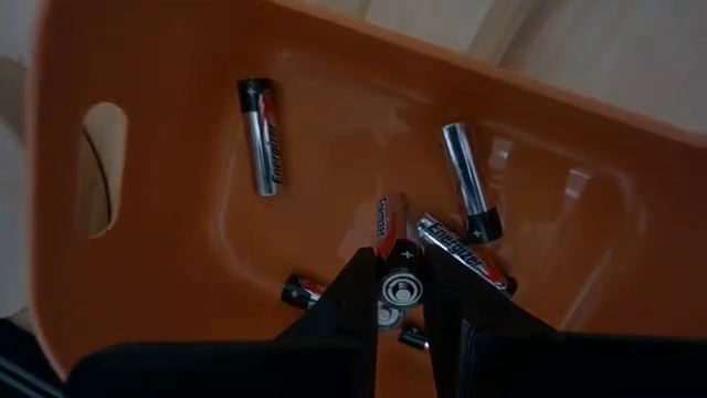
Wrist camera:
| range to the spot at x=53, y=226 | 10.8 centimetres |
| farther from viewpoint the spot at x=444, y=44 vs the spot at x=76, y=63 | The spot at x=444, y=44 |
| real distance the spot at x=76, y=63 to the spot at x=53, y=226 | 5.0 centimetres |
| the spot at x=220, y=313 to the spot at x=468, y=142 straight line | 13.1 centimetres |
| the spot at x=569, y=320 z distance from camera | 15.4 centimetres |
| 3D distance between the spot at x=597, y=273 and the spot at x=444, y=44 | 11.2 centimetres |
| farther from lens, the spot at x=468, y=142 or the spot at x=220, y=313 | The spot at x=220, y=313 |
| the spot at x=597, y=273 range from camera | 14.7 centimetres |
